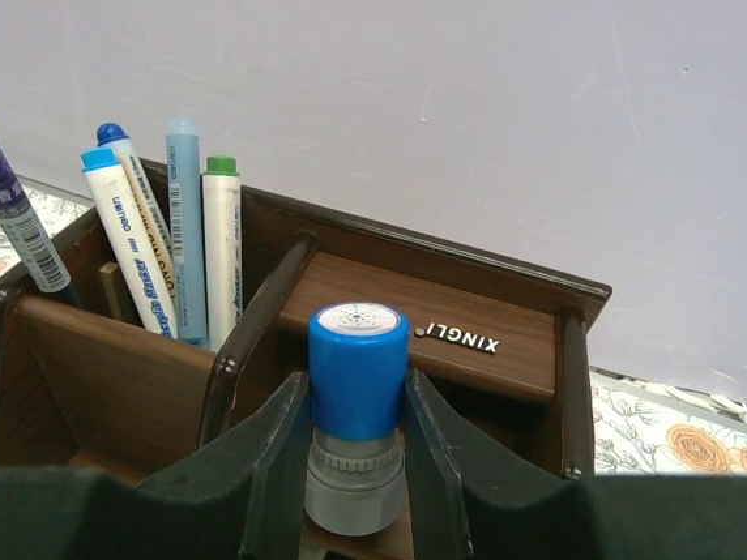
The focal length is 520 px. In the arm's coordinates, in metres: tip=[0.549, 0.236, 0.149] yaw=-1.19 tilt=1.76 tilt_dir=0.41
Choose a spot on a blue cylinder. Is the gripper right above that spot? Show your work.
Blue cylinder: at (357, 338)
Spot straight below the gripper: (357, 384)
Gap right in the picture ≈ -0.003 m
Gap up in the picture ≈ -0.007 m (measured parallel to the ground, though from here the point appears above the landing spot)
Picture right, in the arm's axes = (cos(yaw), sin(yaw)) = (cos(-1.19), sin(-1.19)) = (0.372, -0.928)
Picture up, in the arm's axes = (-sin(yaw), cos(yaw)) = (0.928, 0.372)
Move = gap right · picture right + gap up · picture up = -0.003 · (0.372, -0.928) + (-0.007) · (0.928, 0.372) = (-0.008, 0.000) m
New position = tip + move = (0.549, 0.236) + (-0.008, 0.000) = (0.541, 0.236) m
Length of the move = √((-0.008)² + 0.000²) = 0.008 m
Lined up (within 0.02 m)? 0.008 < 0.02, so yes
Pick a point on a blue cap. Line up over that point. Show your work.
Blue cap: at (110, 131)
Spot straight below the gripper: (357, 384)
Gap right in the picture ≈ -0.095 m
Gap up in the picture ≈ 0.080 m
Picture right, in the arm's axes = (cos(yaw), sin(yaw)) = (cos(-1.19), sin(-1.19)) = (0.372, -0.928)
Picture up, in the arm's axes = (-sin(yaw), cos(yaw)) = (0.928, 0.372)
Move = gap right · picture right + gap up · picture up = -0.095 · (0.372, -0.928) + 0.080 · (0.928, 0.372) = (0.039, 0.118) m
New position = tip + move = (0.549, 0.236) + (0.039, 0.118) = (0.588, 0.354) m
Length of the move = √(0.039² + 0.118²) = 0.124 m
Already lined up (within 0.02 m)? 0.124 ≥ 0.02, so no
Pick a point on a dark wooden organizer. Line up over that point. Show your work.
Dark wooden organizer: at (79, 388)
Spot straight below the gripper: (357, 384)
Gap right in the picture ≈ -0.093 m
Gap up in the picture ≈ 0.018 m
Picture right, in the arm's axes = (cos(yaw), sin(yaw)) = (cos(-1.19), sin(-1.19)) = (0.372, -0.928)
Picture up, in the arm's axes = (-sin(yaw), cos(yaw)) = (0.928, 0.372)
Move = gap right · picture right + gap up · picture up = -0.093 · (0.372, -0.928) + 0.018 · (0.928, 0.372) = (-0.018, 0.093) m
New position = tip + move = (0.549, 0.236) + (-0.018, 0.093) = (0.531, 0.329) m
Length of the move = √((-0.018)² + 0.093²) = 0.095 m
Already lined up (within 0.02 m)? 0.095 ≥ 0.02, so no
